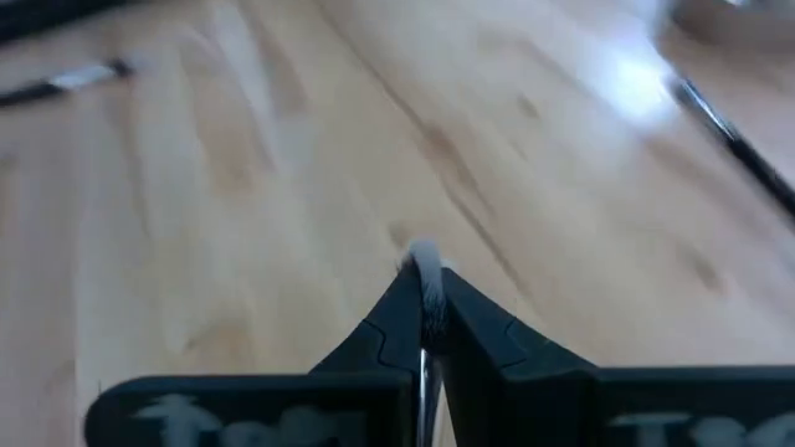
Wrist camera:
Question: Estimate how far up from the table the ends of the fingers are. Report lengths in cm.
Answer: Roughly 10 centimeters

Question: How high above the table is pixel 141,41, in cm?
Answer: Roughly 0 centimeters

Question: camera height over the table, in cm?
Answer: Roughly 20 centimeters

